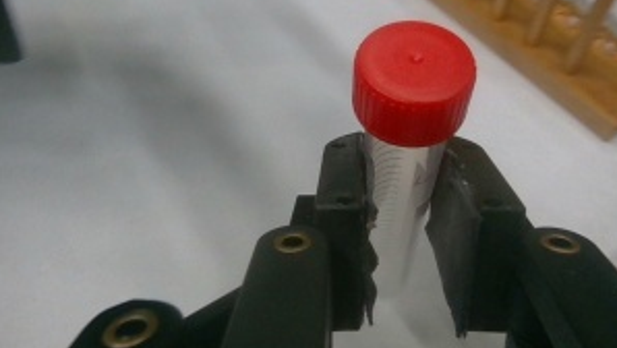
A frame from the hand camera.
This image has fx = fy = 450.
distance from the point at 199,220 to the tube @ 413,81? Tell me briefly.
Going straight from the point at 199,220 to the tube @ 413,81 covers 18.6 cm.
